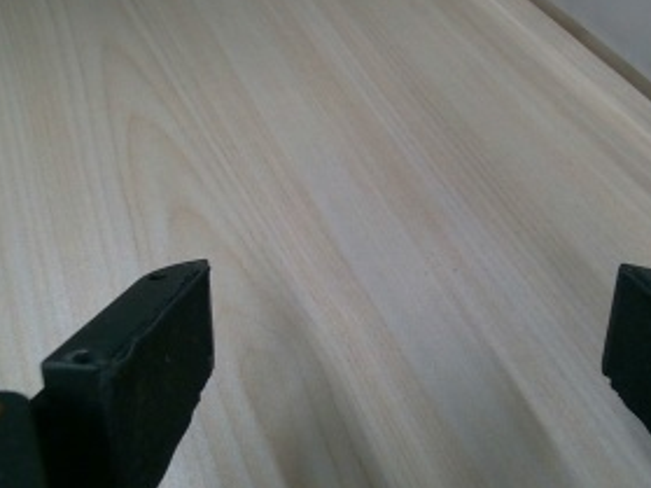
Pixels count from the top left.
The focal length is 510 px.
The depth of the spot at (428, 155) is 15.9 cm.
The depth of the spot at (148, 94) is 18.3 cm.
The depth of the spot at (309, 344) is 13.3 cm.
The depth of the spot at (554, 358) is 12.5 cm.
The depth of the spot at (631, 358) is 8.1 cm.
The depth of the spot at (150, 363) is 7.1 cm.
